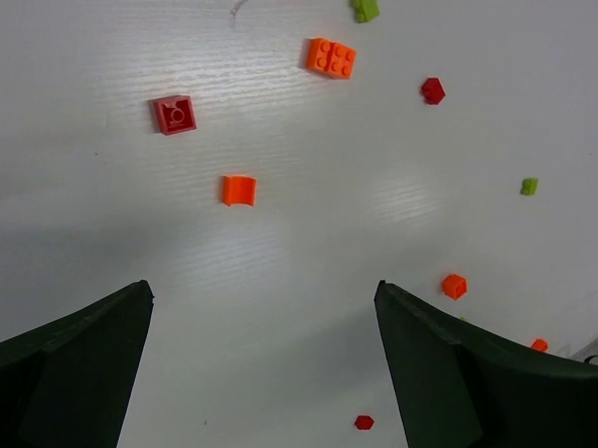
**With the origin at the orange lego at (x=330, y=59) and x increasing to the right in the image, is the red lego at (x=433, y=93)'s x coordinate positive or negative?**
positive

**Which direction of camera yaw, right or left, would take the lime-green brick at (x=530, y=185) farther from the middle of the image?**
left

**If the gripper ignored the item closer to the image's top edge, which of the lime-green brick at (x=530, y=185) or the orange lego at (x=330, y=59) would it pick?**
the lime-green brick

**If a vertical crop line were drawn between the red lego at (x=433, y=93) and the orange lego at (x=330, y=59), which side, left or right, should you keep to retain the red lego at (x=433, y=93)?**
right

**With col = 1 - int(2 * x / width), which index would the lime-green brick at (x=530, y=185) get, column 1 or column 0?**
column 0

